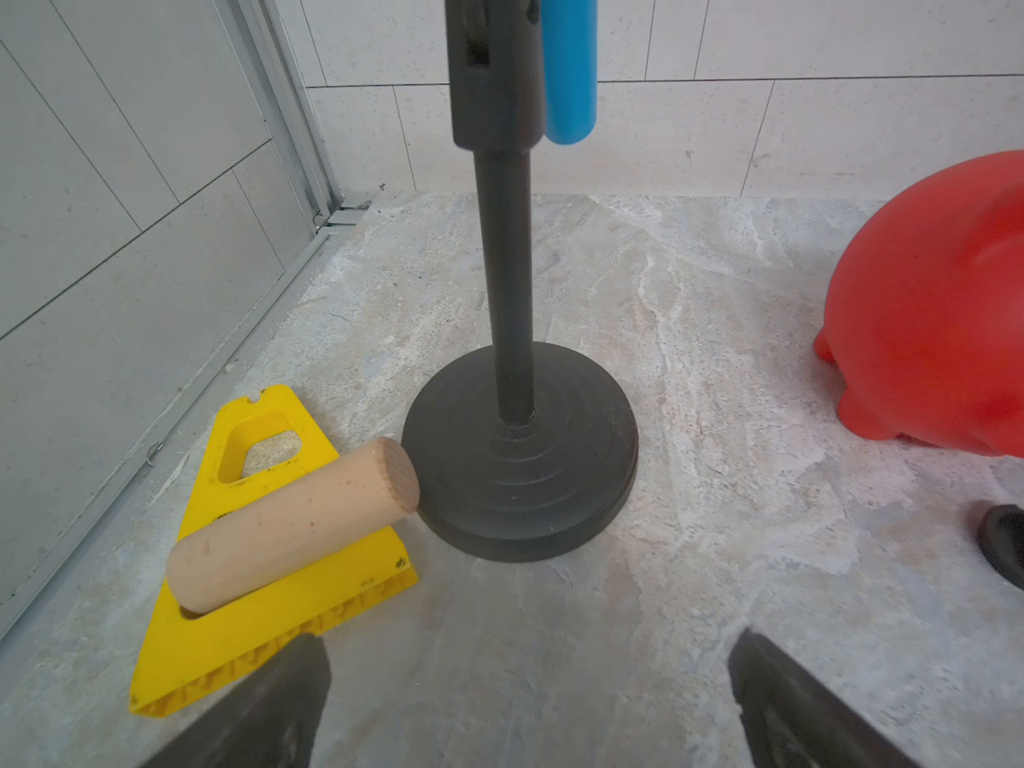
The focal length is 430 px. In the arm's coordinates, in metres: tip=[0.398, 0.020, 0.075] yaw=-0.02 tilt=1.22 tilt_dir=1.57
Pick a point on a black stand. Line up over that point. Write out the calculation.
Black stand: at (533, 492)
Spot straight below the gripper: (540, 707)
Offset right in the picture ≈ -0.001 m
Offset up in the picture ≈ 0.066 m
Picture right, in the arm's axes = (cos(yaw), sin(yaw)) = (cos(-0.02), sin(-0.02)) = (1.000, -0.020)
Picture up, in the arm's axes = (-sin(yaw), cos(yaw)) = (0.020, 1.000)
Move = offset right × picture right + offset up × picture up = -0.001 × (1.000, -0.020) + 0.066 × (0.020, 1.000) = (0.000, 0.066) m
Goal = tip + move = (0.398, 0.020) + (0.000, 0.066) = (0.398, 0.086) m
Length of the move = √(0.000² + 0.066²) = 0.066 m
Lined up already (within 0.02 m)? 0.066 ≥ 0.02, so no
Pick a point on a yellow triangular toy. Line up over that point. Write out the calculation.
Yellow triangular toy: at (267, 612)
Spot straight below the gripper: (540, 707)
Offset right in the picture ≈ -0.096 m
Offset up in the picture ≈ 0.025 m
Picture right, in the arm's axes = (cos(yaw), sin(yaw)) = (cos(-0.02), sin(-0.02)) = (1.000, -0.020)
Picture up, in the arm's axes = (-sin(yaw), cos(yaw)) = (0.020, 1.000)
Move = offset right × picture right + offset up × picture up = -0.096 × (1.000, -0.020) + 0.025 × (0.020, 1.000) = (-0.096, 0.027) m
Goal = tip + move = (0.398, 0.020) + (-0.096, 0.027) = (0.302, 0.047) m
Length of the move = √((-0.096)² + 0.027²) = 0.100 m
Lined up already (within 0.02 m)? 0.100 ≥ 0.02, so no
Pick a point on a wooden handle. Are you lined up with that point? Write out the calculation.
Wooden handle: at (293, 525)
Spot straight below the gripper: (540, 707)
Offset right in the picture ≈ -0.084 m
Offset up in the picture ≈ 0.045 m
Picture right, in the arm's axes = (cos(yaw), sin(yaw)) = (cos(-0.02), sin(-0.02)) = (1.000, -0.020)
Picture up, in the arm's axes = (-sin(yaw), cos(yaw)) = (0.020, 1.000)
Move = offset right × picture right + offset up × picture up = -0.084 × (1.000, -0.020) + 0.045 × (0.020, 1.000) = (-0.083, 0.047) m
Goal = tip + move = (0.398, 0.020) + (-0.083, 0.047) = (0.315, 0.067) m
Length of the move = √((-0.083)² + 0.047²) = 0.095 m
Lined up (within 0.02 m)? 0.095 ≥ 0.02, so no
